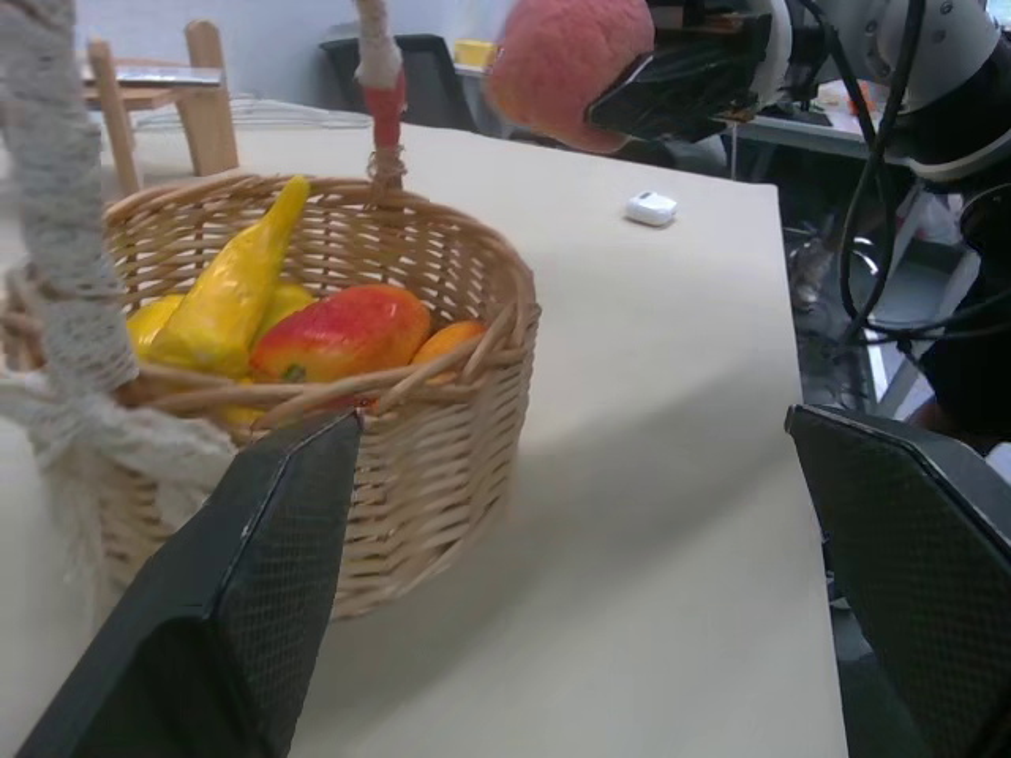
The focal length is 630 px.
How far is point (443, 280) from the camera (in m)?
0.31
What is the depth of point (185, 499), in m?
0.16
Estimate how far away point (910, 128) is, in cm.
31.3
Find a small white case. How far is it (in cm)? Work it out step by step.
Position in the image: (648, 207)
Edge pixels: (626, 204), (675, 214)
Apparent size = √((675 - 626)² + (214 - 204)²) = 50 px
Physical size ≈ 5.2 cm
Depth = focal length × physical size / apparent size = 630 × 5.2 / 50 = 65.5 cm
